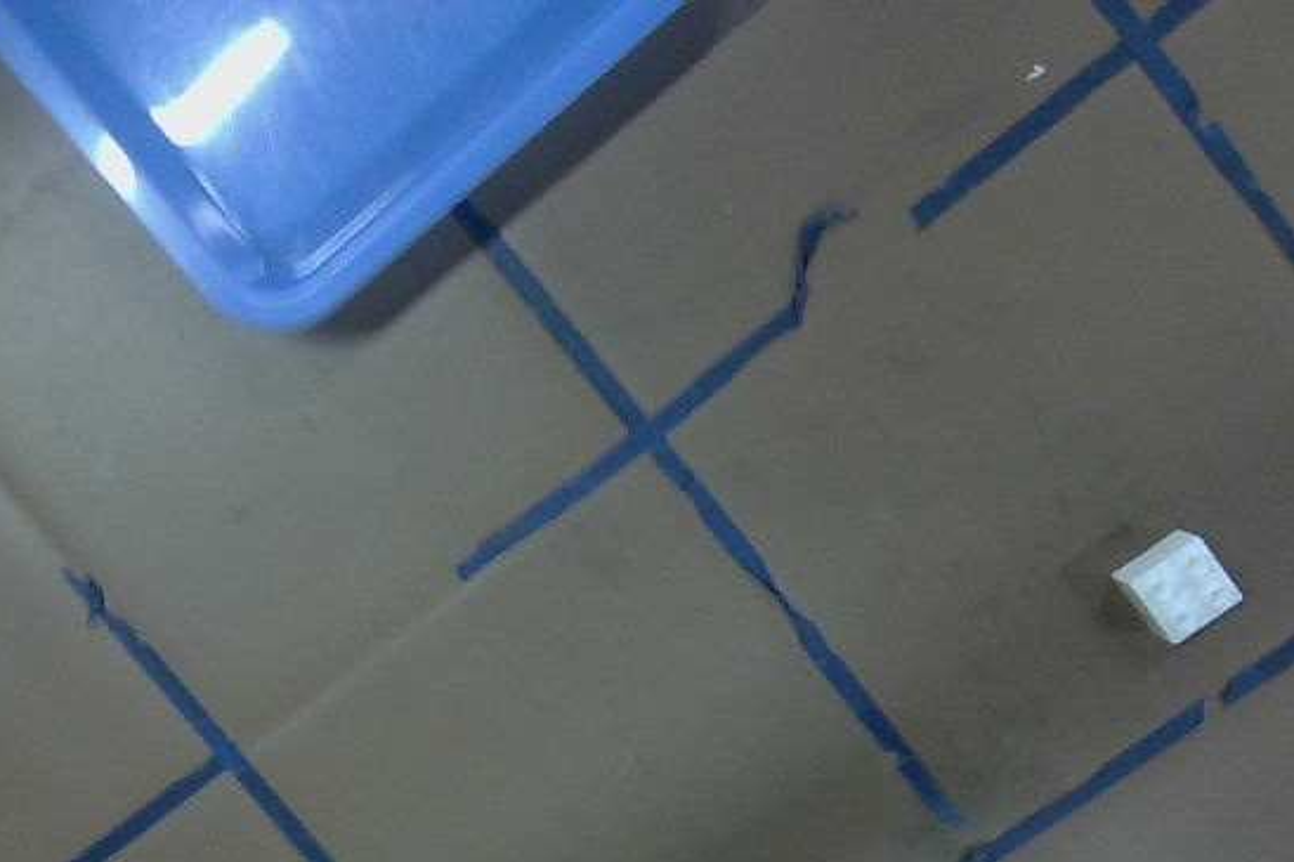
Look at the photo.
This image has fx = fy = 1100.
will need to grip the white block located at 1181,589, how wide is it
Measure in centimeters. 3.3 cm
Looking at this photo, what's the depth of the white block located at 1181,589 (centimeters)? 43.0 cm
